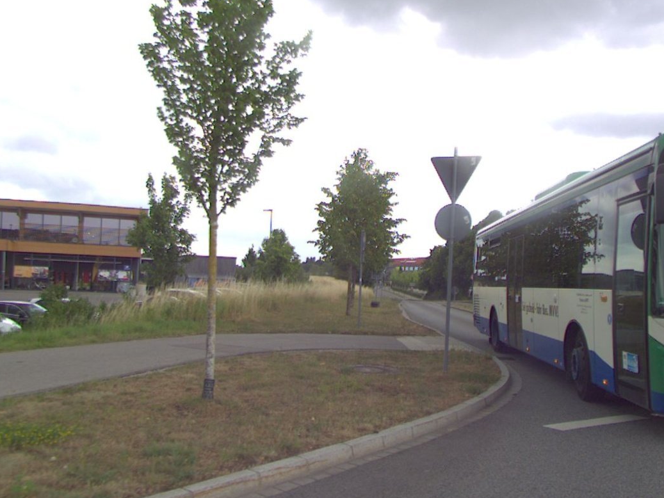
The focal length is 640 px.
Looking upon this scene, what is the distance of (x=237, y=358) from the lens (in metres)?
10.6

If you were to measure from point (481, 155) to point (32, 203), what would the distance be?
5769 cm

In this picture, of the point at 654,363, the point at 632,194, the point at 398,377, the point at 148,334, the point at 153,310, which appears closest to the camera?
the point at 654,363

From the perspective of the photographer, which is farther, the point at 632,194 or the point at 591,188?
the point at 591,188

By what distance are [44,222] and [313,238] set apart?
190 ft

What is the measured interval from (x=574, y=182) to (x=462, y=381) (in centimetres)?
320

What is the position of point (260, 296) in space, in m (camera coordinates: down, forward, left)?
(1.62, 22.25, 2.55)

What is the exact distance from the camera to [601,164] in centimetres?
814

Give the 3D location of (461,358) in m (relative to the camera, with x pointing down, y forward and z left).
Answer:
(1.98, 11.89, -2.41)

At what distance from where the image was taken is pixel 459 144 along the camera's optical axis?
10.4m

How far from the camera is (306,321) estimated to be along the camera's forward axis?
19.1 metres

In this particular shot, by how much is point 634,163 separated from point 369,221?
1722 centimetres

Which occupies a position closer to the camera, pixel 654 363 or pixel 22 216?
pixel 654 363

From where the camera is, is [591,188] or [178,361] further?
[178,361]

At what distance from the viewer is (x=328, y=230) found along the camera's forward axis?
79.8 feet

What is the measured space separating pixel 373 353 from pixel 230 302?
7103mm

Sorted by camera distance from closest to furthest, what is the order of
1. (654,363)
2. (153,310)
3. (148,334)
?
(654,363) < (148,334) < (153,310)

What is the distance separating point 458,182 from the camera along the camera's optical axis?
10386 mm

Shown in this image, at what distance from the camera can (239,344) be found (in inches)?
512

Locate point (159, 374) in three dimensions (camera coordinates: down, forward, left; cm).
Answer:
(165, 860, 238)

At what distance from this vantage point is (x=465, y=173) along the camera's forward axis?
34.1ft

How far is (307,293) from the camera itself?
103 feet

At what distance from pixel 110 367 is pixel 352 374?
353 cm
